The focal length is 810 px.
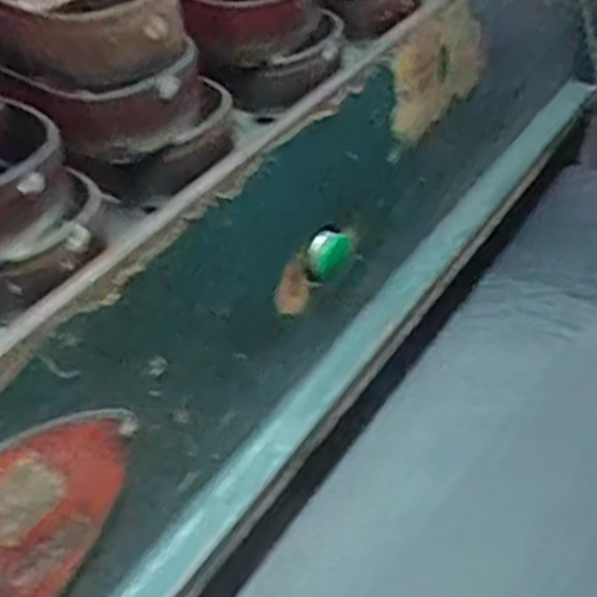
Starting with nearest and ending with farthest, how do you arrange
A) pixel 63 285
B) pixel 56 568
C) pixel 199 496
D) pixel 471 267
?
pixel 63 285 < pixel 56 568 < pixel 199 496 < pixel 471 267

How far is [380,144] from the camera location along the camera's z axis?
0.588m

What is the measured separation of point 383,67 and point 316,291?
0.162m

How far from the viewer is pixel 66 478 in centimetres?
41.8

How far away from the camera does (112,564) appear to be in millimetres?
478

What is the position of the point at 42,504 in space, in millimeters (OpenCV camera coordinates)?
(-130, 104, 411)

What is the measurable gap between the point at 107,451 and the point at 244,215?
0.507 ft

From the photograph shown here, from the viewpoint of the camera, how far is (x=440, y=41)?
23.68 inches

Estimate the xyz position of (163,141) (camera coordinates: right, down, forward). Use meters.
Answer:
(-0.077, -0.089, 0.459)

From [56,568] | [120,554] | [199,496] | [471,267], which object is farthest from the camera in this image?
[471,267]

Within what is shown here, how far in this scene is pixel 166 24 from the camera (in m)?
0.414

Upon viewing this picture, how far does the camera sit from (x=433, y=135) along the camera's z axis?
2.143 ft

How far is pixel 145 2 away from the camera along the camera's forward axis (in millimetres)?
397

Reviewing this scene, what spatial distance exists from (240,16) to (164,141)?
93mm

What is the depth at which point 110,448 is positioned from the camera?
1.450ft

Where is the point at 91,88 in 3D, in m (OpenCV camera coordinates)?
(-0.107, -0.109, 0.421)

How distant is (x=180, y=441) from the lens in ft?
1.645

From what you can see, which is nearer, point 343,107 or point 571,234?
point 343,107

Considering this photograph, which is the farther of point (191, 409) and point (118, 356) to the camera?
point (191, 409)

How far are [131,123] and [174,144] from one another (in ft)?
0.129

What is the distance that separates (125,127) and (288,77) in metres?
0.111

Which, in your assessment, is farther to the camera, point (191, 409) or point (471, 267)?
point (471, 267)

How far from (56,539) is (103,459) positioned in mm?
47
